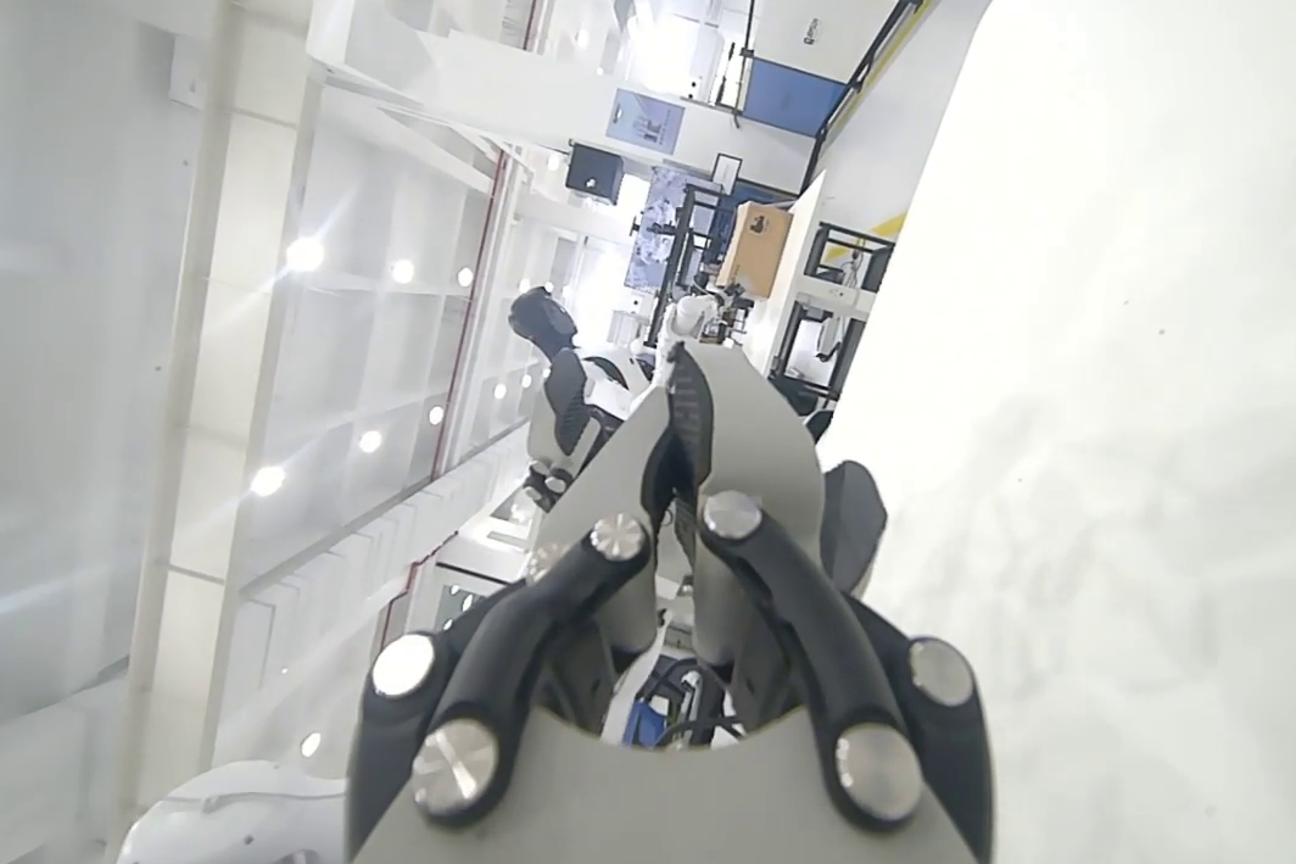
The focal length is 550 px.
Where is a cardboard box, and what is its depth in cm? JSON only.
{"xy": [760, 232], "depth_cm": 178.6}
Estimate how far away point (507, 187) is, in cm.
476.2
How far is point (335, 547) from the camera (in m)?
4.098
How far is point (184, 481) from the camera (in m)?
2.898
